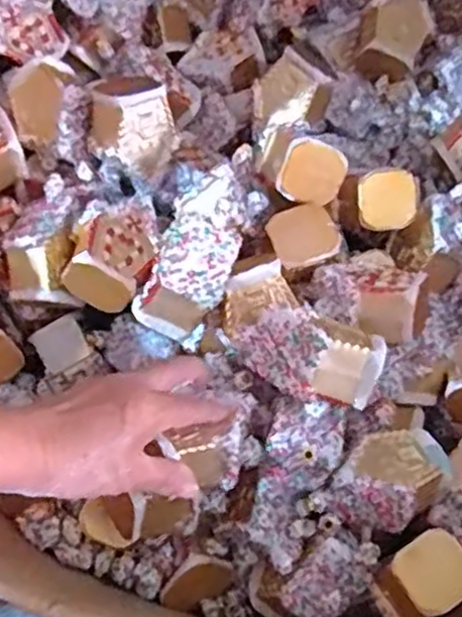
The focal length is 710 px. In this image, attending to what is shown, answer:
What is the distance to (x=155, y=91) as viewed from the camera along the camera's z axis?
0.561 metres

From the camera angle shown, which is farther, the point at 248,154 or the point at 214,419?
the point at 248,154

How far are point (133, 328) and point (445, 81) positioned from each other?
15.42 inches

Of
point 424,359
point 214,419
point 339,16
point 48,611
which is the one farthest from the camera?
point 339,16

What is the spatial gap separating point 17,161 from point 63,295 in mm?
117

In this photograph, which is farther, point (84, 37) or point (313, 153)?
point (84, 37)

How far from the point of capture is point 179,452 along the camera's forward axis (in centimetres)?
44.6

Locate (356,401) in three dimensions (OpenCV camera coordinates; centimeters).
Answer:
(8.3, 6.2, 46.3)

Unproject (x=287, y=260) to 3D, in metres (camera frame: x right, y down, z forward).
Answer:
(0.043, -0.036, 0.533)

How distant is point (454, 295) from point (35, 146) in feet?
1.254

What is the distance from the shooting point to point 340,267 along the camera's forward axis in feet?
1.784

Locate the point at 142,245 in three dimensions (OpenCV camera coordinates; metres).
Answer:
(-0.067, -0.048, 0.546)

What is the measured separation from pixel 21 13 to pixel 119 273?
0.255 meters

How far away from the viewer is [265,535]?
485mm

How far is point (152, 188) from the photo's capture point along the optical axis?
586mm

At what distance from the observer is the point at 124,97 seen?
0.549m

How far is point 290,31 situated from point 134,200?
0.959 feet

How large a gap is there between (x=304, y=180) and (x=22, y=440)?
0.299 metres

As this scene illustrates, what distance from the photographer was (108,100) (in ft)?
1.810

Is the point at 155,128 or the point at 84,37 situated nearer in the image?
the point at 155,128

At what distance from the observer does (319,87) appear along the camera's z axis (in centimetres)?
63.7

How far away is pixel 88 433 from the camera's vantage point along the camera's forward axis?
0.387 metres

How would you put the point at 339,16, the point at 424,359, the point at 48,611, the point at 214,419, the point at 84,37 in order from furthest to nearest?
the point at 339,16
the point at 84,37
the point at 424,359
the point at 214,419
the point at 48,611
